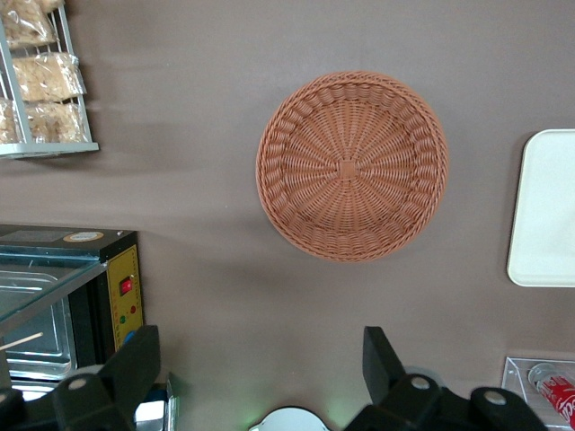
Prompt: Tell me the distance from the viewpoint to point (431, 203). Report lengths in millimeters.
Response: 538

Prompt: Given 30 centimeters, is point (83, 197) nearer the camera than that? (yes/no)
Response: no

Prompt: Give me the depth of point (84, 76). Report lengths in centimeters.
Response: 58.6

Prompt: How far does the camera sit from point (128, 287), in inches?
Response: 24.1

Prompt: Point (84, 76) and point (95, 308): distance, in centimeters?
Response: 38.6

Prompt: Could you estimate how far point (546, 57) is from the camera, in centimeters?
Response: 52.6

